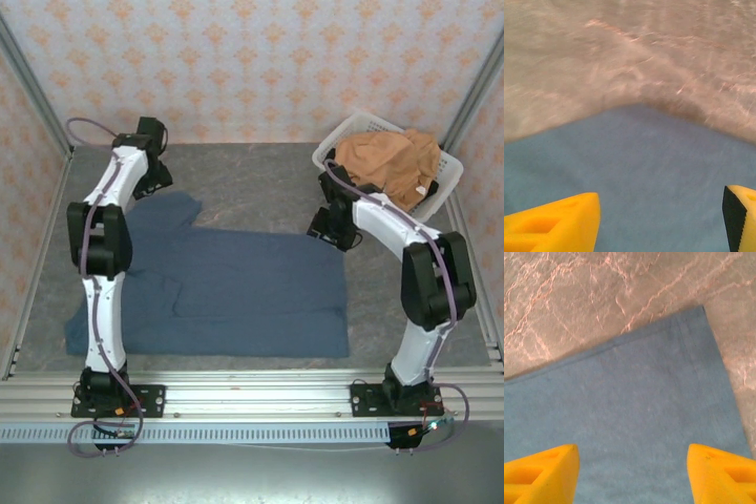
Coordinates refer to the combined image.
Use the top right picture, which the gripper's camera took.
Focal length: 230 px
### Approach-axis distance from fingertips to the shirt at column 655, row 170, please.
6 cm

